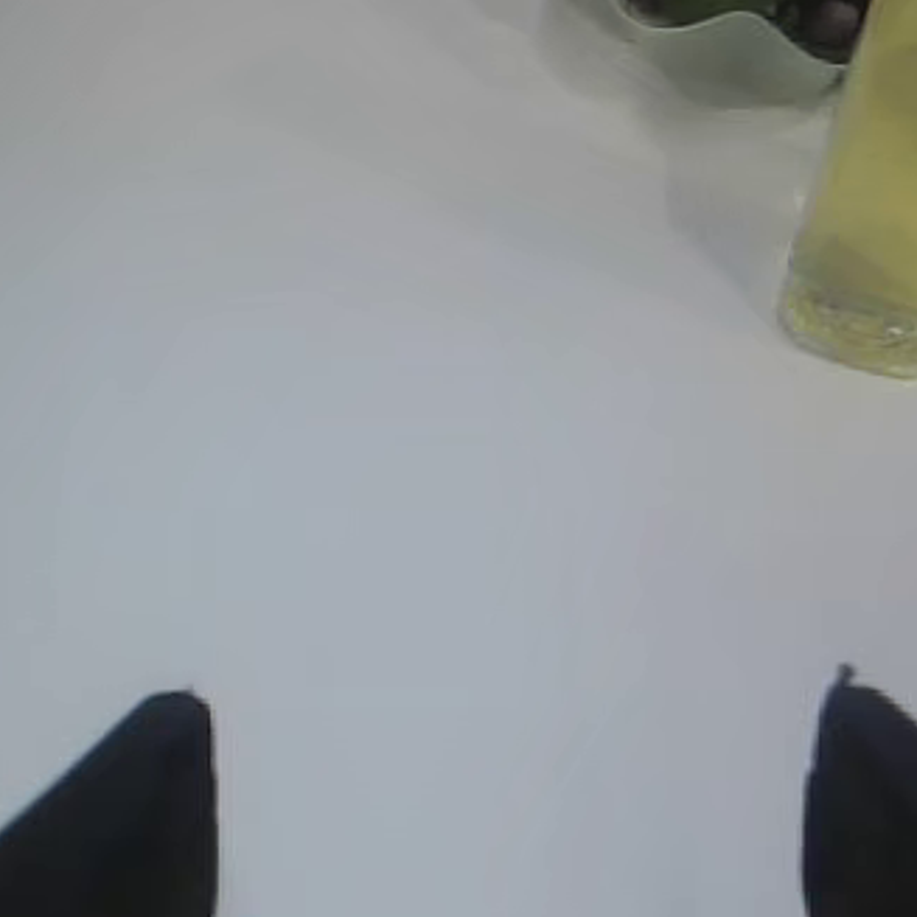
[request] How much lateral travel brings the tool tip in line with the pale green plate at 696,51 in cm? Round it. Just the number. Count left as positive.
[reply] -8
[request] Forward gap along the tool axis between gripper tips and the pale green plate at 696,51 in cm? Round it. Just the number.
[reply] 44
